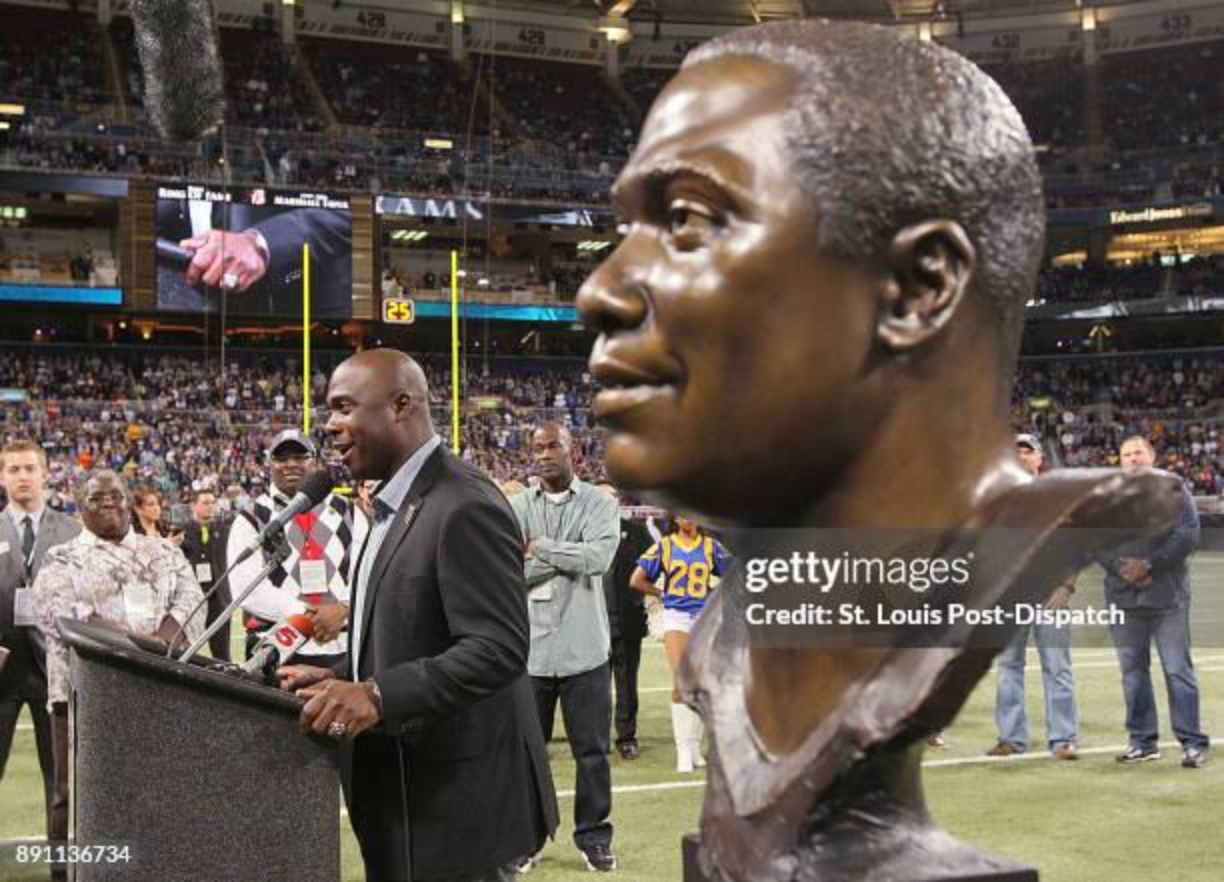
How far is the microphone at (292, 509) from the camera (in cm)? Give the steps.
Edge pixels: (236, 565), (335, 466)
True size across the line of sight ≈ 29.6 cm
Size in pixels = √((335 − 236)² + (565 − 466)²) = 140 px
Focal length ≈ 1430 px
Distance from the camera = focal length × true size / size in pixels = 1430 × 29.6 / 140 = 302.3 cm
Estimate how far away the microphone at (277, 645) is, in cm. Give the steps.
Edge pixels: (248, 672), (307, 614)
True size across the line of sight ≈ 16.9 cm
Size in pixels = √((307 − 248)² + (672 − 614)²) = 83 px
Distance from the camera = focal length × true size / size in pixels = 1430 × 16.9 / 83 = 291.2 cm
